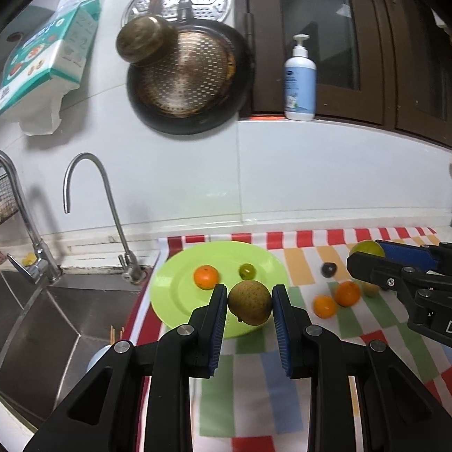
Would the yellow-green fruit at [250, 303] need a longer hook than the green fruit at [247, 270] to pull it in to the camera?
No
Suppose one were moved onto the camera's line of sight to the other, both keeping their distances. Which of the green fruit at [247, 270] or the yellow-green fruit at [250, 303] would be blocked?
The green fruit
